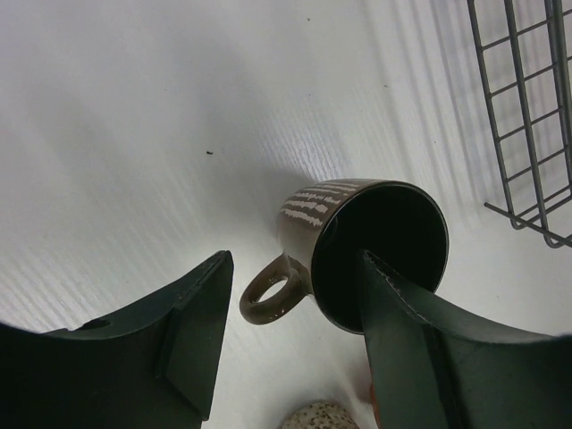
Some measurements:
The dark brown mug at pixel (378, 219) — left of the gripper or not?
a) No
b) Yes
a
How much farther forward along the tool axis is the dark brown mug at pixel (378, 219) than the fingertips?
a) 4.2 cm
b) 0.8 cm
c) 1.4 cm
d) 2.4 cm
a
